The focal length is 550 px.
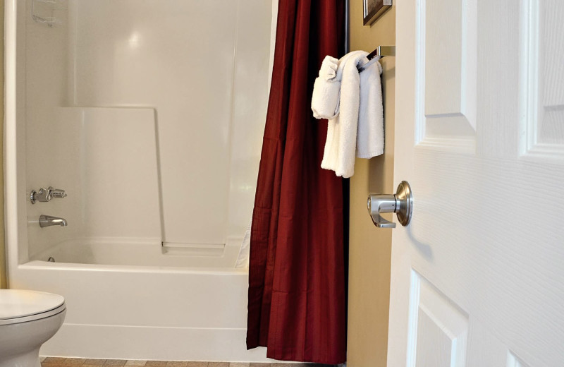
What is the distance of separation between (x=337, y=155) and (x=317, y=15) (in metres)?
0.79

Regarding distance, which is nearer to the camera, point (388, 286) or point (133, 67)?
point (388, 286)

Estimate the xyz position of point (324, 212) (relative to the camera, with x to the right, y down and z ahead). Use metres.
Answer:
(0.18, 0.12, 2.31)

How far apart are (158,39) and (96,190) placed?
0.99m

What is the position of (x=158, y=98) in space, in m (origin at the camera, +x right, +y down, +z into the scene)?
(-0.75, -0.52, 3.34)

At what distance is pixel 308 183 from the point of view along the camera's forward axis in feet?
7.61

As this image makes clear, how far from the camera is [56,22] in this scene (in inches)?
121

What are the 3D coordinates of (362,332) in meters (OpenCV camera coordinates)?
(0.30, 0.54, 2.01)

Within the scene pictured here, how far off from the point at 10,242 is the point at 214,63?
1528 mm

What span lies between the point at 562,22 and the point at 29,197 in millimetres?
2731

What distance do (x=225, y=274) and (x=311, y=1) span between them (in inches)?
50.3

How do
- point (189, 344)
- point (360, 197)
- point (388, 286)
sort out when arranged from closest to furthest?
point (388, 286) → point (360, 197) → point (189, 344)

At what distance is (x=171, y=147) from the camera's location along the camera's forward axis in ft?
11.0

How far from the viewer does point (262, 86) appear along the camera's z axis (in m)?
3.25

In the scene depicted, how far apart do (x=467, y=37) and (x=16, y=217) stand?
8.15ft

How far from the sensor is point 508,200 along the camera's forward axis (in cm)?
54

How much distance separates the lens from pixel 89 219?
3.30 meters

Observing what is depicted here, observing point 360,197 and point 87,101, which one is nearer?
point 360,197

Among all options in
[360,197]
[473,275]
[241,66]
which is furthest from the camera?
[241,66]

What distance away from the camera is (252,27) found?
10.7ft

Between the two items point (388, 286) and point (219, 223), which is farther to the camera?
point (219, 223)

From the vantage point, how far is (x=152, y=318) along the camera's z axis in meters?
2.57

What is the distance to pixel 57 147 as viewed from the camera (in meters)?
3.09
